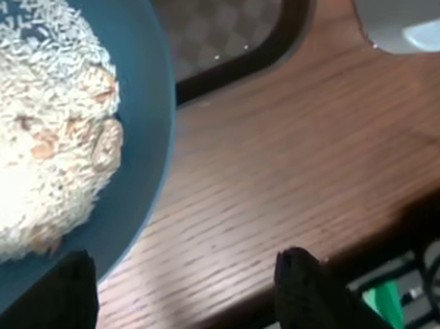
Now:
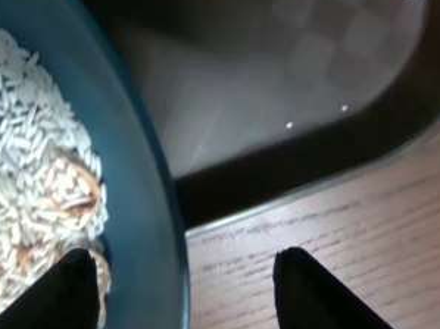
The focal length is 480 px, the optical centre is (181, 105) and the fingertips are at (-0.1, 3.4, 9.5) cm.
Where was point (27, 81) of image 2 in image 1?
[72, 26]
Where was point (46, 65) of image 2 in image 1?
[84, 16]
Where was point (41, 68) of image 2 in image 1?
[82, 18]
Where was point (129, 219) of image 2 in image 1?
[135, 102]
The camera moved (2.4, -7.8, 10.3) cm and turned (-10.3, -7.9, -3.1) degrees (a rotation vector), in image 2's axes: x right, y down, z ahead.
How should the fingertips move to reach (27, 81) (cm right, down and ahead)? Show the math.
In image 1: (72, 26)
Lens distortion: small
Without the rotation = (72, 26) rotated by (10.3, 7.9, 3.1) degrees = (143, -68)
Disparity in y = -68 − 81 = -149 px
Pixels from centre = -68 − 105 = -173 px
Depth = (focal length × move down − pixels from centre × move ahead) ÷ disparity = (480 × (-7.8) − (-173) × 10.3) ÷ (-149) = (-3744 − (-1781.9)) ÷ (-149) = -1962.1 ÷ (-149) = 13.2 cm
Right of the camera = (x − centre x) × depth ÷ focal length = (27 − 181) × 13.2 ÷ 480 = -4.2 cm
Down from the camera = (y − centre y) × depth ÷ focal length = (81 − 105) × 13.2 ÷ 480 = -0.7 cm
From the fingertips = (right, down, depth) − fingertips = (-4.2, -0.7, 13.2) − (-0.1, 3.4, 9.5) = (-4.1, -4.1, 3.7) cm
Would the fingertips close on that exact spot? no
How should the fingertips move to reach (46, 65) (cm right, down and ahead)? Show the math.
In image 1: (84, 16)
Lens distortion: small
Without the rotation = (84, 16) rotated by (10.3, 7.9, 3.1) degrees = (156, -79)
Disparity in y = -79 − 65 = -144 px
Pixels from centre = -79 − 105 = -184 px
Depth = (focal length × move down − pixels from centre × move ahead) ÷ disparity = (480 × (-7.8) − (-184) × 10.3) ÷ (-144) = (-3744 − (-1895.2)) ÷ (-144) = -1848.8 ÷ (-144) = 12.8 cm
Right of the camera = (x − centre x) × depth ÷ focal length = (46 − 181) × 12.8 ÷ 480 = -3.6 cm
Down from the camera = (y − centre y) × depth ÷ focal length = (65 − 105) × 12.8 ÷ 480 = -1.1 cm
From the fingertips = (right, down, depth) − fingertips = (-3.6, -1.1, 12.8) − (-0.1, 3.4, 9.5) = (-3.5, -4.5, 3.3) cm
Would the fingertips close on that exact spot? no
